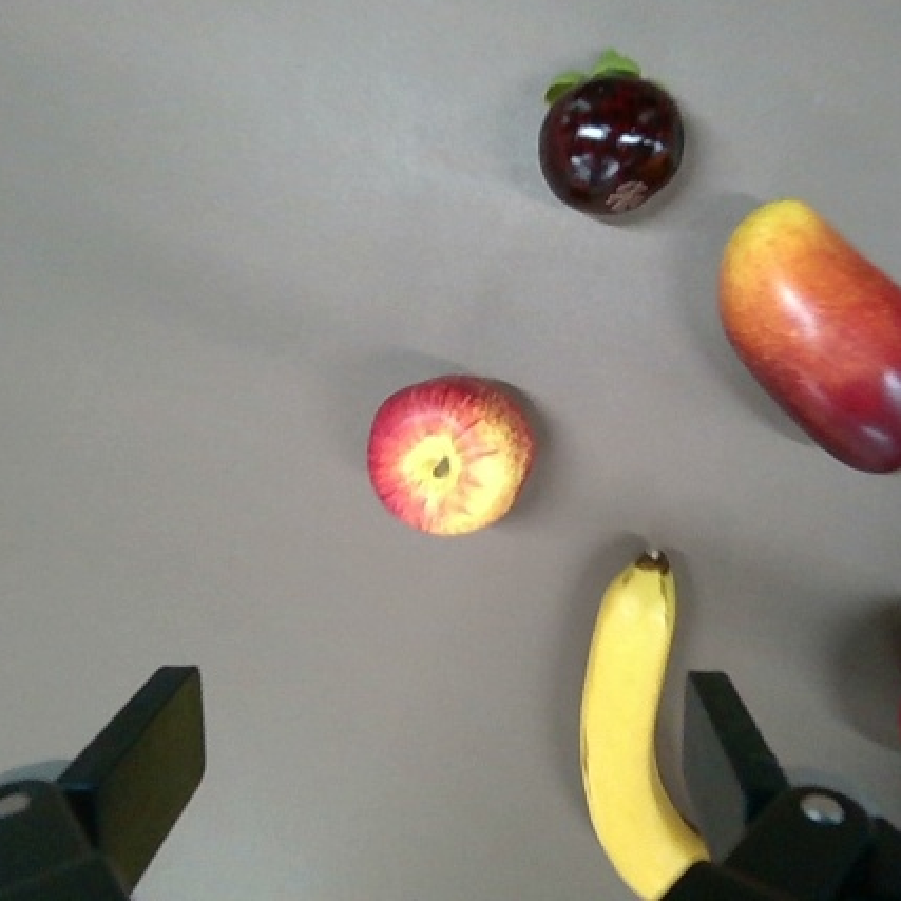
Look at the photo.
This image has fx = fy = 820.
Q1. sideways move needed to align with the banana (centimetres)? Reply in plain English.
A1. The arm's lateral step to align the jaws with the banana is 7.6cm to the right.

Q2. How far do I need to slide sideways to line up with the dark purple round fruit at (610, 144) (centimetres)? Reply in plain English.
A2. The TCP must translate sideways to align with the dark purple round fruit at (610, 144), by 5.7cm to the right.

Q3. which direction should the robot hand go, and how much, to face the red-orange mango-like fruit at (834, 332) straight on
(Unit: centimetres) Reply in plain English.
A3. Centering the claw on the red-orange mango-like fruit at (834, 332) means moving it 14.2cm to the right and 7.6cm up.

Q4. How far in the gripper's pointing direction does the banana lie beyond the fingertips (centimetres)? Reply in plain English.
A4. The banana lies ahead of the gripper tips, along the gripper axis, by 21.0cm.

Q5. Is the apple inside 12cm of the manipulator's finger tips?
A5. no

